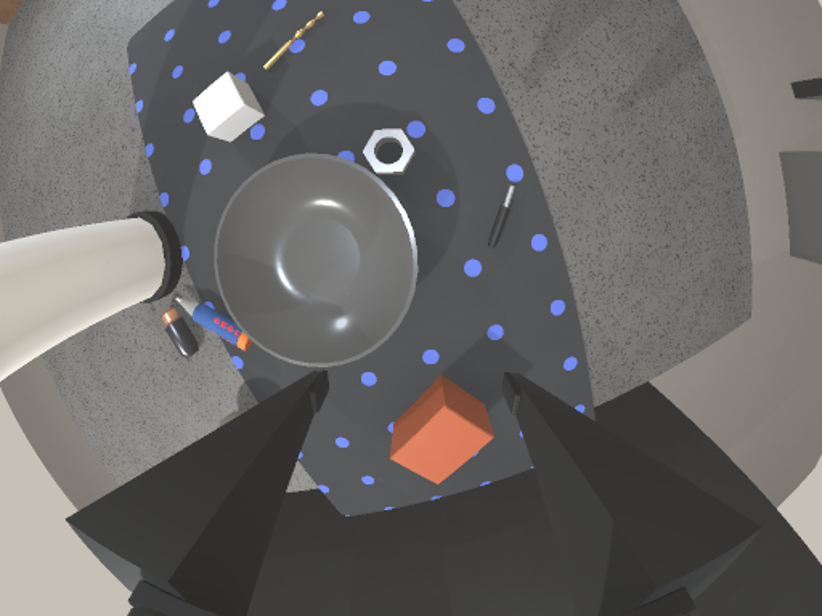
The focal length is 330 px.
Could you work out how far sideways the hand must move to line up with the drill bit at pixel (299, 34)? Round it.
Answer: 10 centimeters to the left.
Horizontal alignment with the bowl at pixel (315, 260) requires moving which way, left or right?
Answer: Left.
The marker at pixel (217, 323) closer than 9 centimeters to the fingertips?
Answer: Nope.
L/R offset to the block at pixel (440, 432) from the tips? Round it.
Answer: 2 centimeters to the right.
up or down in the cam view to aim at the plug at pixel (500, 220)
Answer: Up.
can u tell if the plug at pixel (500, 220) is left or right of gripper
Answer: Right.
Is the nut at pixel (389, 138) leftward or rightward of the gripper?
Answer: Left.
